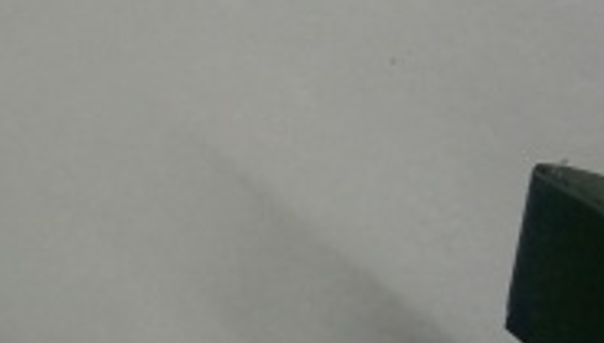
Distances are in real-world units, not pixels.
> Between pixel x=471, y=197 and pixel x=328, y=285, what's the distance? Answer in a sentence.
It's about 34 mm.
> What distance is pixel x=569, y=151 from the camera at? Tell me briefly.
Roughly 154 mm.
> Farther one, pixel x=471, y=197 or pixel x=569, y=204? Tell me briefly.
Looks like pixel x=471, y=197.
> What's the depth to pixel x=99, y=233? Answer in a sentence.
It's 161 mm away.
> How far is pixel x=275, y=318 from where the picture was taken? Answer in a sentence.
The depth is 145 mm.
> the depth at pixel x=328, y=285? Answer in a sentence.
The depth is 147 mm.
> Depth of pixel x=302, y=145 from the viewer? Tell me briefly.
165 mm.
